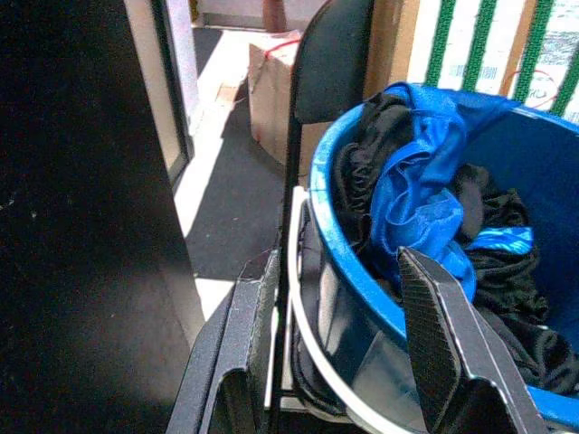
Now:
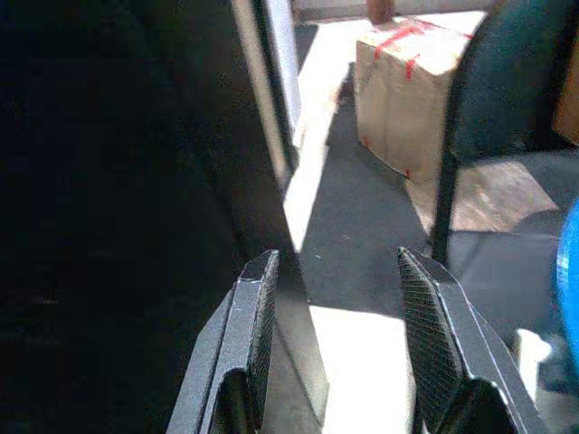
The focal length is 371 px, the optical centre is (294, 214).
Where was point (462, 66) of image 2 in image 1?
[300, 51]
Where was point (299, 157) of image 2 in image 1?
[194, 146]
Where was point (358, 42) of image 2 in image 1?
[251, 45]
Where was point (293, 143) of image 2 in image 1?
[189, 132]
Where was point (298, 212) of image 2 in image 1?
[191, 195]
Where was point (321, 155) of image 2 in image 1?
[217, 147]
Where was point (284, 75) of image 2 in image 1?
[180, 63]
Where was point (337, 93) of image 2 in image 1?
[235, 93]
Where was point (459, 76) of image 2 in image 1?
[299, 59]
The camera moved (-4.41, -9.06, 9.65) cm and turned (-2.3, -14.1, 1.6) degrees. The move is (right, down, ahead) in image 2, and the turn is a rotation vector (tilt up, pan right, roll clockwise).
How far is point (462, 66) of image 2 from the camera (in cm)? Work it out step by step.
In image 1: (300, 51)
Lens distortion: small
With the camera's turn undone = (300, 51) rotated by (2.3, 14.1, -1.6) degrees = (390, 25)
Parallax in x = 390 − 462 = -72 px
Pixels from centre = 390 − 294 = 96 px
Depth = (focal length × move right − pixels from centre × move ahead) ÷ parallax = (371 × (-4.41) − 96 × 9.65) ÷ (-72) = (-1636.11 − 926.4) ÷ (-72) = -2562.51 ÷ (-72) = 35.6 cm
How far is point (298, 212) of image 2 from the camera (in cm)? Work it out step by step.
In image 1: (191, 195)
Lens distortion: small
With the camera's turn undone = (191, 195) rotated by (2.3, 14.1, -1.6) degrees = (284, 182)
Parallax in y = 182 − 212 = -30 px
Pixels from centre = 182 − 214 = -32 px
Depth = (focal length × move down − pixels from centre × move ahead) ÷ parallax = (371 × (-9.06) − (-32) × 9.65) ÷ (-30) = (-3361.26 − (-308.8)) ÷ (-30) = -3052.46 ÷ (-30) = 101.7 cm
